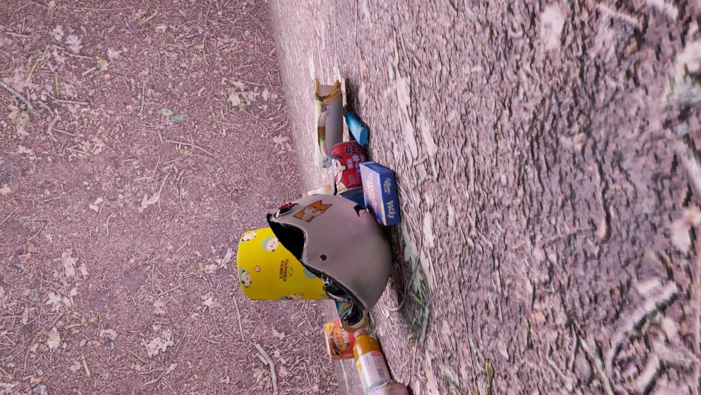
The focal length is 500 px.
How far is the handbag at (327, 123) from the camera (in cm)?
102.2
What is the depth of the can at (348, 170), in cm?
96.0
